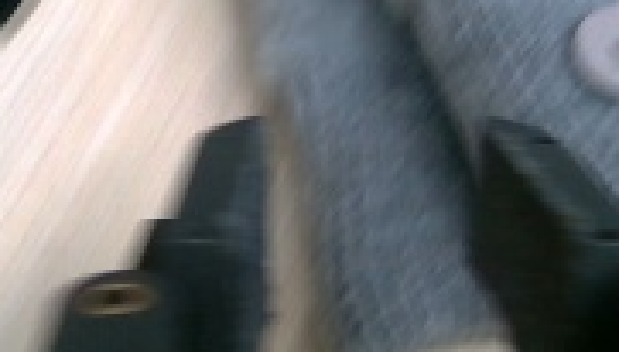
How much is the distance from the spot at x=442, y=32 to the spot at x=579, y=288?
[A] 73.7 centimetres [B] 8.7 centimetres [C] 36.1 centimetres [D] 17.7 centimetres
[B] 8.7 centimetres
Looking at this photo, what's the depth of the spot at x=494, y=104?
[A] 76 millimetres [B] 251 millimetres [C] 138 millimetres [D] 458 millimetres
[C] 138 millimetres
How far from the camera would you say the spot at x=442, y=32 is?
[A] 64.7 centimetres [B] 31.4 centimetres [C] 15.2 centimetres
[C] 15.2 centimetres
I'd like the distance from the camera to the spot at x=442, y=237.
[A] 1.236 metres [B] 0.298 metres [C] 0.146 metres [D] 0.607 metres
[C] 0.146 metres
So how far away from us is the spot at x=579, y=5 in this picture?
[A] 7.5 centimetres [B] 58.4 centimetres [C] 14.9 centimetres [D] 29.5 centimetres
[C] 14.9 centimetres
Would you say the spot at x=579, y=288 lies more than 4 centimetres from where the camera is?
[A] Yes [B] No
[A] Yes
